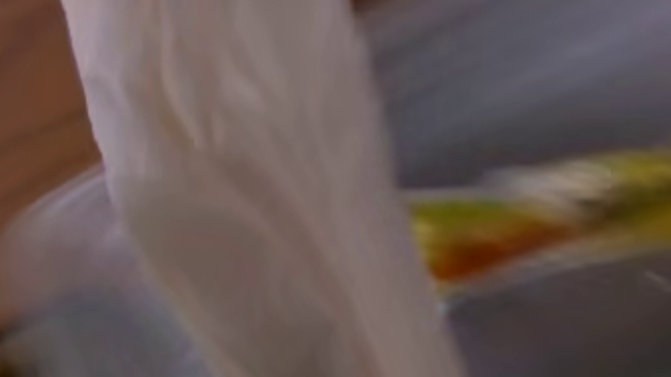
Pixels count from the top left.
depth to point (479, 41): 0.274 meters
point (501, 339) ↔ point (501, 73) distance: 0.108 meters
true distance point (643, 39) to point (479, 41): 0.064 meters
